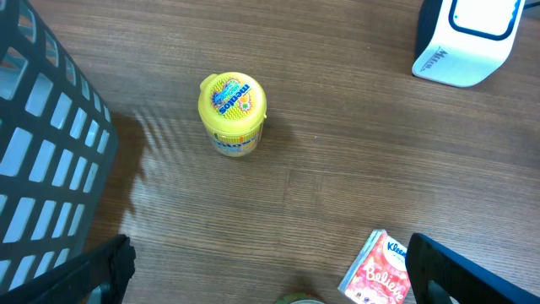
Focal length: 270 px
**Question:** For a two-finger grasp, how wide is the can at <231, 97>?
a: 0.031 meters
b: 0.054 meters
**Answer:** b

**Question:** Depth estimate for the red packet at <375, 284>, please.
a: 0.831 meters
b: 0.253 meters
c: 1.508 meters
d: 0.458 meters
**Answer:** b

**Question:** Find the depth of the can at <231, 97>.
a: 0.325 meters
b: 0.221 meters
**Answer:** b

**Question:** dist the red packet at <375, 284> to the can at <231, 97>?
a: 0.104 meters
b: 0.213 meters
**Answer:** b

